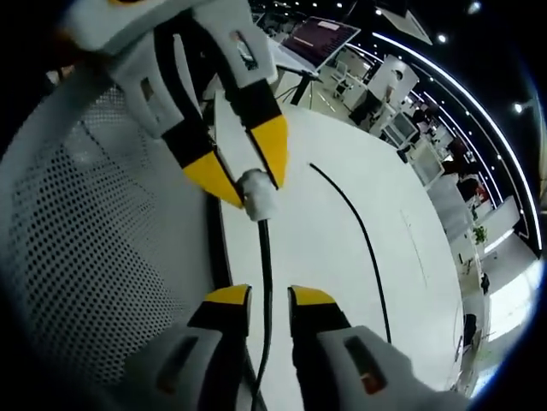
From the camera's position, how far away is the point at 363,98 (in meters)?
3.304

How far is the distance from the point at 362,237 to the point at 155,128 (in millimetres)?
406

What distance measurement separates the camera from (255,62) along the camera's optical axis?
0.228 ft

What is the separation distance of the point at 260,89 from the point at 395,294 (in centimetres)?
46.2

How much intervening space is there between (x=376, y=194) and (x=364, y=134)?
0.445 metres

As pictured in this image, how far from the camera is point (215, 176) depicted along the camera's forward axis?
3.92 inches

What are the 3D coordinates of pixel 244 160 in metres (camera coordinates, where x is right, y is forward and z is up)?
(-0.056, 0.343, 0.092)

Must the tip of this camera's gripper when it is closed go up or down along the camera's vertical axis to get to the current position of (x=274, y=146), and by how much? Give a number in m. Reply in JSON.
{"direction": "up", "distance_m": 0.097}

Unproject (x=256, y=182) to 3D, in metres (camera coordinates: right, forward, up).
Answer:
(-0.010, 0.109, 0.015)

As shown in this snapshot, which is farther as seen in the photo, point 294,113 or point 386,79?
point 386,79

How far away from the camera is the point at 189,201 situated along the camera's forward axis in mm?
259

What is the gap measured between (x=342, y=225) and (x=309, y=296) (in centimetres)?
29.6

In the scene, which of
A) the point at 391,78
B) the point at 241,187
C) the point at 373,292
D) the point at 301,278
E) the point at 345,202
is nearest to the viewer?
the point at 241,187

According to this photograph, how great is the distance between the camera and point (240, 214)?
27.9cm

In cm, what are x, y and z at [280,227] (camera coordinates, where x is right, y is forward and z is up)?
(1.2, 29.7, -3.2)

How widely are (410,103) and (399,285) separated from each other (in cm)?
653.2

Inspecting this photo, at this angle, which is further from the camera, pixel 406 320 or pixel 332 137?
pixel 332 137

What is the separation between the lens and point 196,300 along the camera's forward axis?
19.5 centimetres

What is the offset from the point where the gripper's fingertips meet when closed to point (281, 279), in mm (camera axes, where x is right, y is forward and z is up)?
(8, 125, -43)

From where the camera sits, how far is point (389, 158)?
2.419 feet

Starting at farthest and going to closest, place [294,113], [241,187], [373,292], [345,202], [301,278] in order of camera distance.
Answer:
[294,113]
[345,202]
[373,292]
[301,278]
[241,187]

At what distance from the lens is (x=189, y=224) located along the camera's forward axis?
24.2cm

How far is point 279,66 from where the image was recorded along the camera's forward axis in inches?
16.47

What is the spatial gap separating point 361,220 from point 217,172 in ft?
1.242

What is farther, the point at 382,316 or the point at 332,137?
the point at 332,137

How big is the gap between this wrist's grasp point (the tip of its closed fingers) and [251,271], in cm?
12.3

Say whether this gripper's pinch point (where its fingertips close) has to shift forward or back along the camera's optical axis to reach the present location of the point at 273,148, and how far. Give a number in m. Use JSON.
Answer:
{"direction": "back", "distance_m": 0.024}
